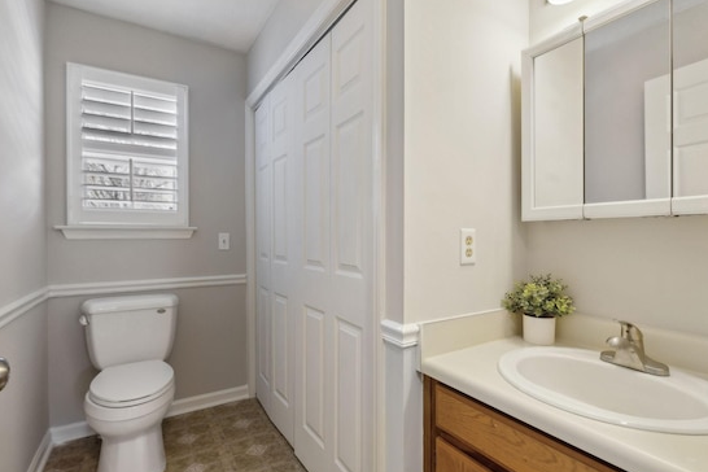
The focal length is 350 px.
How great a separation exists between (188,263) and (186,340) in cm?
49

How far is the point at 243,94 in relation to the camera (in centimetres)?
245

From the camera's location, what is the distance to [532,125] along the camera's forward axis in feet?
4.01

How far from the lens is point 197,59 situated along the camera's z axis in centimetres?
230

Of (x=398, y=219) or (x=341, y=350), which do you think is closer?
(x=398, y=219)

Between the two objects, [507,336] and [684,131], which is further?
[507,336]

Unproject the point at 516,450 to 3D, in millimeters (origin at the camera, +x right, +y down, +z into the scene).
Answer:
(361, 478, 776)

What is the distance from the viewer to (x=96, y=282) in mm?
1984

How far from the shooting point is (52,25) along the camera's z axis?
1.91 metres

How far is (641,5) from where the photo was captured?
1003 millimetres

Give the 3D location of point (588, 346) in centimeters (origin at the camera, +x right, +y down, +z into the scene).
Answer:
(75, 36, 114)

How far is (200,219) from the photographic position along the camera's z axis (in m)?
2.28

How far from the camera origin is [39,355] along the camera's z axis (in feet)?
5.68

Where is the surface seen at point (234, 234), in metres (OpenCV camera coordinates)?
(-0.82, -0.01, 2.39)

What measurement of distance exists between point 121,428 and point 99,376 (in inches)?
13.9

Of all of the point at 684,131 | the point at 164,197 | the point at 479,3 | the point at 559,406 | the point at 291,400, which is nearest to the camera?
the point at 559,406

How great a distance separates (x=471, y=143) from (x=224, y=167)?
1739mm

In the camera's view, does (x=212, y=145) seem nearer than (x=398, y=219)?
No

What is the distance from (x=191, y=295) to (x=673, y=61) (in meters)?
2.45

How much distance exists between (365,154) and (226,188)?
144 centimetres

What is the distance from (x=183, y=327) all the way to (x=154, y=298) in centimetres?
34

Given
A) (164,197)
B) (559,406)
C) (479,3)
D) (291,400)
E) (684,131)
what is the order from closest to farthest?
(559,406) < (684,131) < (479,3) < (291,400) < (164,197)

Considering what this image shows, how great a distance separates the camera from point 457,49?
44.5 inches
